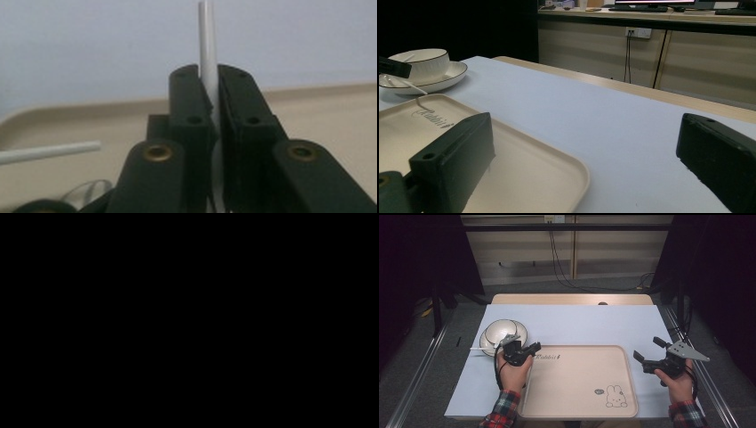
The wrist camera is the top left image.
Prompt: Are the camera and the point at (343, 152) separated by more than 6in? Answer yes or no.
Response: yes

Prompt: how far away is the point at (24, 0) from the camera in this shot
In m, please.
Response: 0.215m or so.

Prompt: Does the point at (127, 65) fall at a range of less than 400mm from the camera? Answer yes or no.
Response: yes

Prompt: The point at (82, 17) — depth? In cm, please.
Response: 23.0cm, roughly.

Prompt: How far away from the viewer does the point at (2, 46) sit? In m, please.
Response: Its depth is about 0.190m.

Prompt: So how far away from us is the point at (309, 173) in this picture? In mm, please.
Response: It's about 65mm away.

